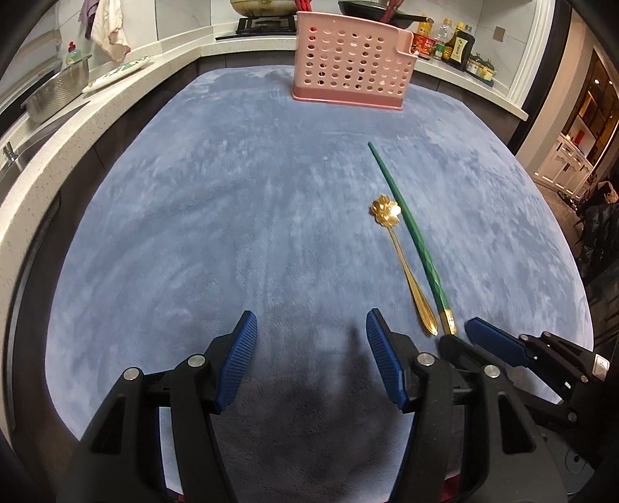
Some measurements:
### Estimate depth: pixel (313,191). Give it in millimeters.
Roughly 203 millimeters

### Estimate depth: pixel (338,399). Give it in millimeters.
Roughly 120 millimeters

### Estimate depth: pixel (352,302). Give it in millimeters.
Roughly 154 millimeters

